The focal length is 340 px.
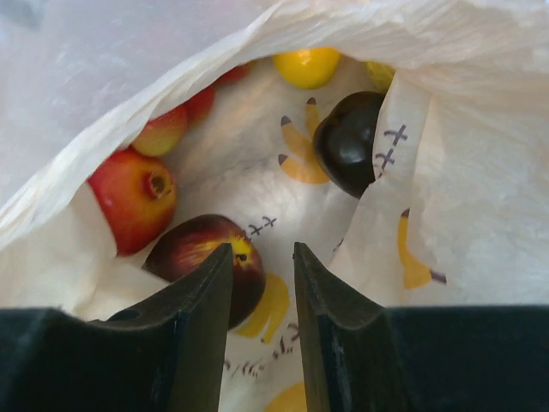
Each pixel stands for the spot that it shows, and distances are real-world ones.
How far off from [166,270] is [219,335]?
0.312 feet

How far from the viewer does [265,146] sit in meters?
0.249

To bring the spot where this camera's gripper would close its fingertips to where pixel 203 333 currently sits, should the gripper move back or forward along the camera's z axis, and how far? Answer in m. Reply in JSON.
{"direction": "back", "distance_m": 0.065}

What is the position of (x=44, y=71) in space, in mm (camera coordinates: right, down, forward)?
(-114, -67, 163)

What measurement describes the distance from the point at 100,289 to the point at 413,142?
0.481 feet

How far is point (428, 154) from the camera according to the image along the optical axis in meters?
0.135

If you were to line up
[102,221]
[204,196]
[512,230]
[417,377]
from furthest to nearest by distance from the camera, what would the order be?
[204,196] > [102,221] > [512,230] > [417,377]

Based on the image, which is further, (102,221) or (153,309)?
(102,221)

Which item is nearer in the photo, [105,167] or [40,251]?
[40,251]

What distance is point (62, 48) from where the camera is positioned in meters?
0.164

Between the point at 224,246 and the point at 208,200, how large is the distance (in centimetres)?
12.1

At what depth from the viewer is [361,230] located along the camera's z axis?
16.9 cm

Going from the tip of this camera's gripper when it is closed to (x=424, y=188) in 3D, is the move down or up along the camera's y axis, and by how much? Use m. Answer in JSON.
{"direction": "up", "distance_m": 0.028}

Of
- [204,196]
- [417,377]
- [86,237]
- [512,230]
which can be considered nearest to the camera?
[417,377]

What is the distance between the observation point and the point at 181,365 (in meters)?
0.065

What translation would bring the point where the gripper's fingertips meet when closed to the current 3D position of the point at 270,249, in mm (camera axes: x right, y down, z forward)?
(1, 11, 105)

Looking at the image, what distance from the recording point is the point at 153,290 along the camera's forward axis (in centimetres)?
15.7

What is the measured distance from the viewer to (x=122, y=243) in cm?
19.5

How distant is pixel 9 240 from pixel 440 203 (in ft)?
0.509

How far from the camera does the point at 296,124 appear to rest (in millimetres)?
241

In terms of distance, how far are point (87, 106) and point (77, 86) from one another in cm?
1.3

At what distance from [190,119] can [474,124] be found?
0.563 feet

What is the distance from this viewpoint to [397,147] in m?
0.143

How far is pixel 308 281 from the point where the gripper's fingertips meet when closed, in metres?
0.052

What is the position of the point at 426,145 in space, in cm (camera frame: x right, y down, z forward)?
(6.1, -2.5, 13.6)

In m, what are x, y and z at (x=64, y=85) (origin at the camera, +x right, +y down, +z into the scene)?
(-0.103, -0.059, 0.161)

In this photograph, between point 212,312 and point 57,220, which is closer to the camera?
point 212,312
